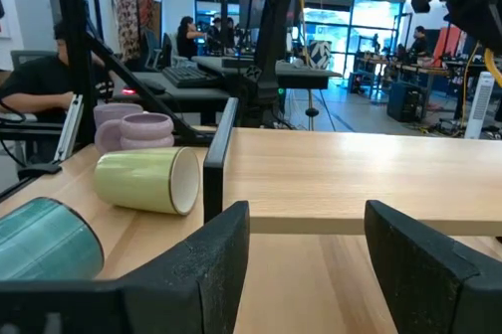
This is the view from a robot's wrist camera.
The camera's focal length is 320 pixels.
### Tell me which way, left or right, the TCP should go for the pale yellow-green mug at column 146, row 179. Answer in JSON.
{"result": "left"}

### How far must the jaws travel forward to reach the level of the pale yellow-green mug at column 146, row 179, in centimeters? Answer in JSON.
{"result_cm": 28.8}

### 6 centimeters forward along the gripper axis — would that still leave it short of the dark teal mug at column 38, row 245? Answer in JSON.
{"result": true}

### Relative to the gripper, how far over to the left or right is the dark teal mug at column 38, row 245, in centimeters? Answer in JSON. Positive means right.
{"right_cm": -20.6}

